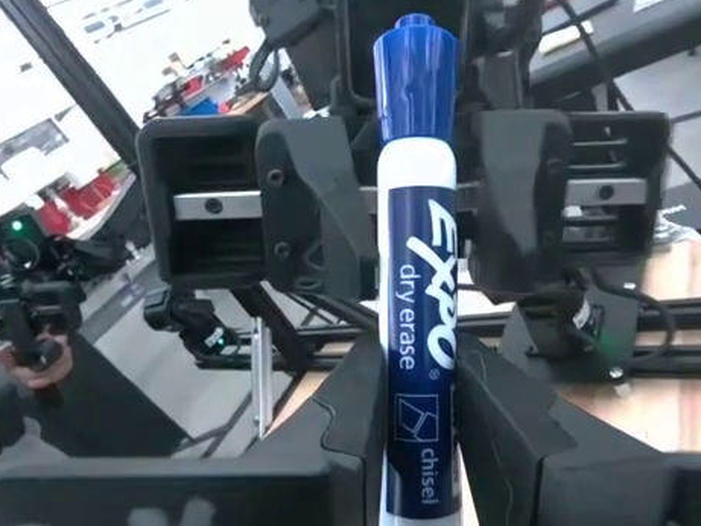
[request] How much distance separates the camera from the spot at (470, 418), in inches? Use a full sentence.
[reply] Seen from the camera, the spot at (470, 418) lies at a depth of 3.4 inches.
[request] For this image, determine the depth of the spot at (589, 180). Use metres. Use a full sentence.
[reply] The range from the camera to the spot at (589, 180) is 0.175 metres.
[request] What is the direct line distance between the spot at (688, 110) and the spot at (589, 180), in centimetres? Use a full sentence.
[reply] A string stretched from the spot at (688, 110) to the spot at (589, 180) would measure 269.1 centimetres.
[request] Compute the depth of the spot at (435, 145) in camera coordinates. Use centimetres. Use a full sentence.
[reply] In camera coordinates, the spot at (435, 145) has a depth of 9.6 centimetres.
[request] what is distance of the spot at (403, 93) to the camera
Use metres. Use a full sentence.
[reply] Looking through the camera, the spot at (403, 93) is about 0.097 metres away.
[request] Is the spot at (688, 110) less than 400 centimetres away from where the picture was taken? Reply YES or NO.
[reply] YES
